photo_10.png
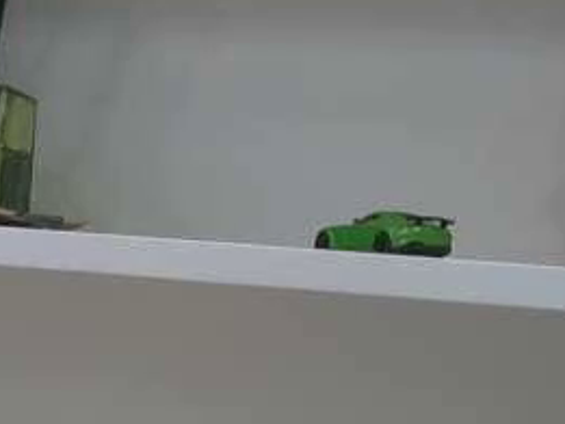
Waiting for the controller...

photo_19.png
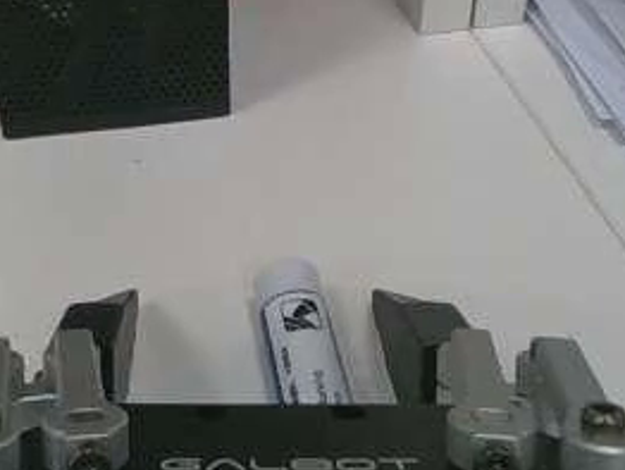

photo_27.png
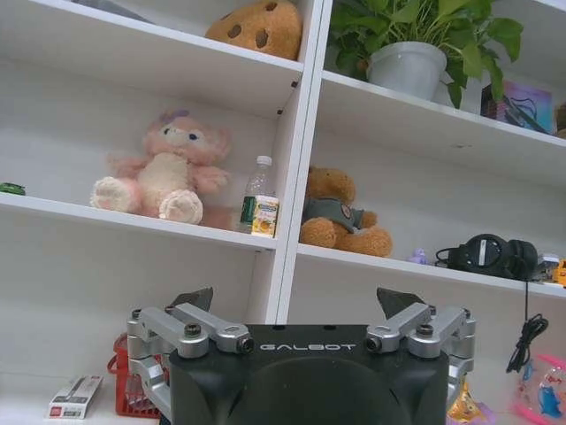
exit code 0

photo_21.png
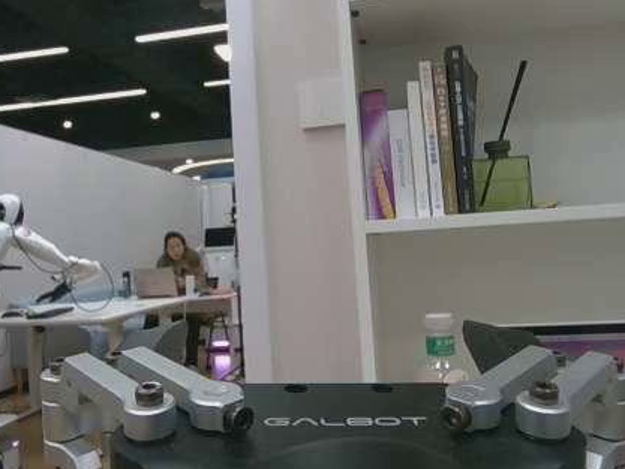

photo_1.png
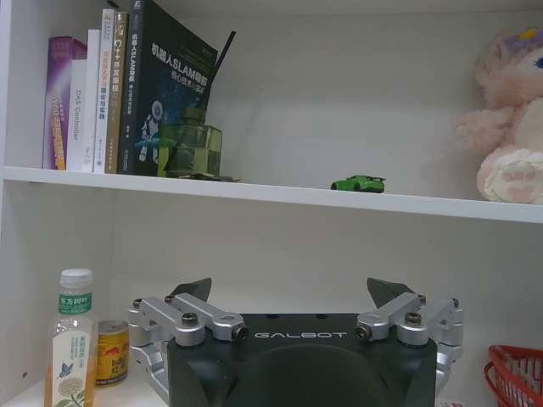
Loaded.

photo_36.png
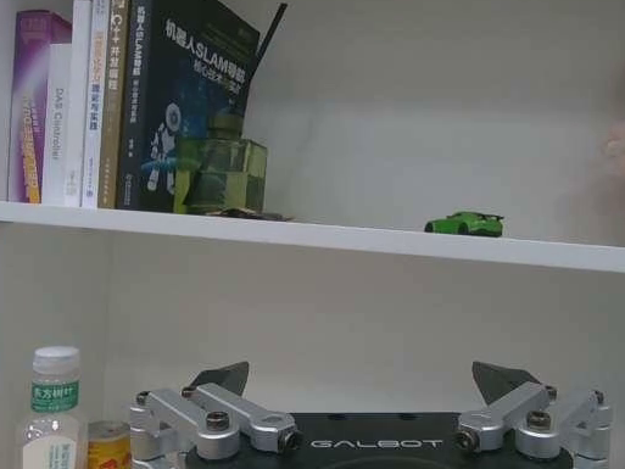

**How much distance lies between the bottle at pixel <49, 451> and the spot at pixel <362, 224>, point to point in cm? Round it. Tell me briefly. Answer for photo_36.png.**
roughly 41cm

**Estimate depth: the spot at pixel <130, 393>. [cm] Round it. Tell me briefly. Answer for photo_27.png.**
It's roughly 60cm from the lens.

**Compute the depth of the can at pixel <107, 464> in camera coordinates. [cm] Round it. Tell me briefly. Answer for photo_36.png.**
Estimated at 52cm.

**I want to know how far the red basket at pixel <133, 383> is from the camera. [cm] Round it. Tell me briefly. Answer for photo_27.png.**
Depth: 60cm.

